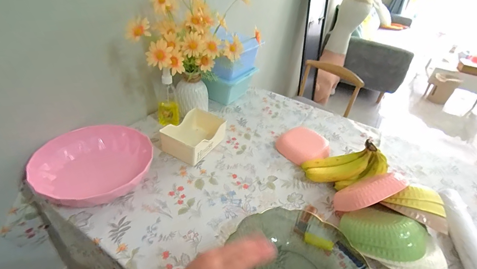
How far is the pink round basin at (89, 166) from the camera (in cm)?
55.8
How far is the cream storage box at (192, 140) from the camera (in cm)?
69.0
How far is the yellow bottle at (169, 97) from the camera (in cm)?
74.2
